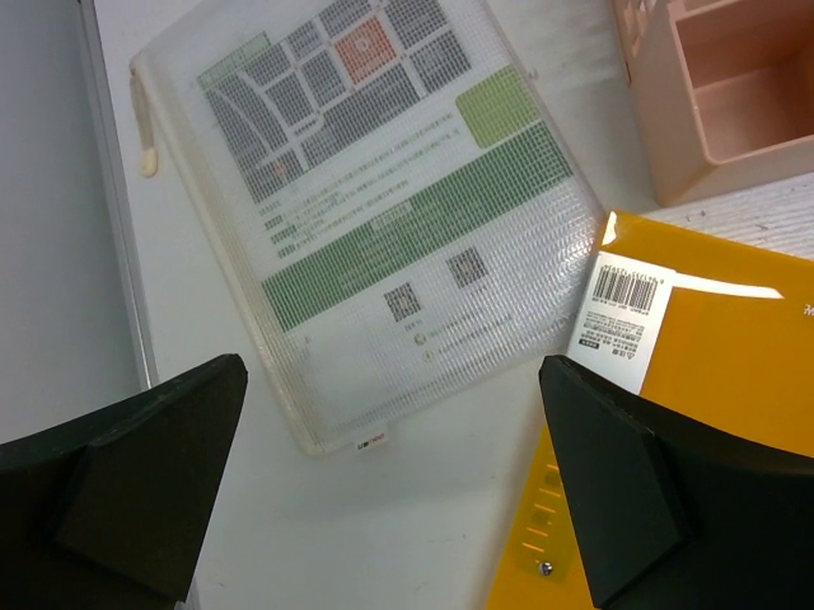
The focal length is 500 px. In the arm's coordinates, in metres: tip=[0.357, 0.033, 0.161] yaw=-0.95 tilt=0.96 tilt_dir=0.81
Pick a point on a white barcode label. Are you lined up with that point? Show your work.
White barcode label: at (620, 318)
Going straight down, the gripper lands at: (469, 350)
Offset right in the picture ~ 0.084 m
Offset up in the picture ~ 0.018 m
Picture right, in the arm's axes = (cos(yaw), sin(yaw)) = (cos(-0.95), sin(-0.95)) = (0.582, -0.813)
Picture up, in the arm's axes = (-sin(yaw), cos(yaw)) = (0.813, 0.582)
Move = offset right * picture right + offset up * picture up = 0.084 * (0.582, -0.813) + 0.018 * (0.813, 0.582) = (0.064, -0.058) m
Goal = tip + move = (0.357, 0.033) + (0.064, -0.058) = (0.421, -0.025) m
Length of the move = sqrt(0.064**2 + (-0.058)**2) = 0.086 m
Lined up (within 0.02 m)? 0.086 >= 0.02, so no
